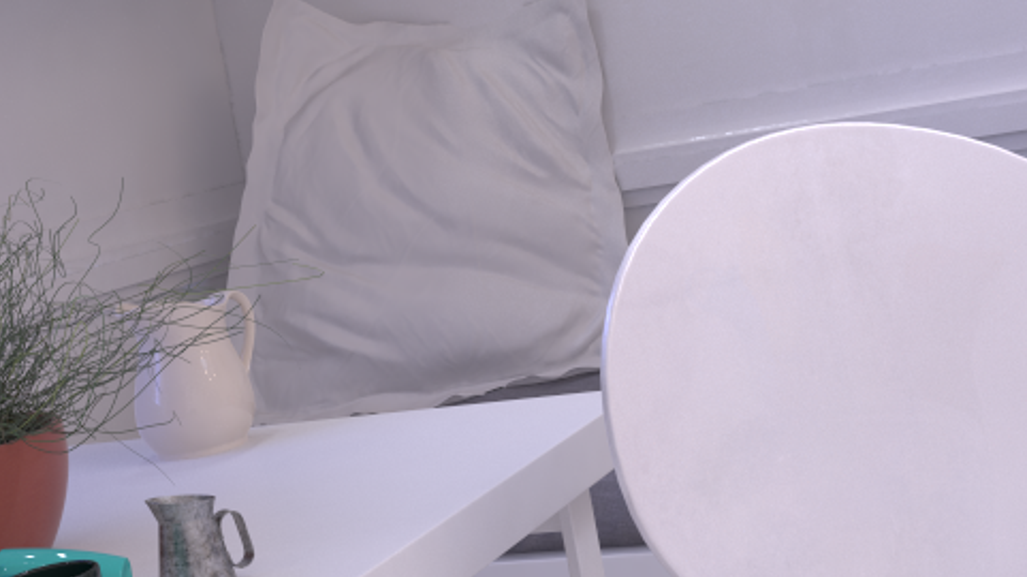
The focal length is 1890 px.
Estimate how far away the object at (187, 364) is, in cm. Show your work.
Opposite edges: (195, 302), (195, 457)
Physical span ≈ 15.0 cm
Span in the image = 457 - 302 = 155 px
Distance from the camera = focal length × physical span / span in the image = 1890 × 15.0 / 155 = 182.9 cm
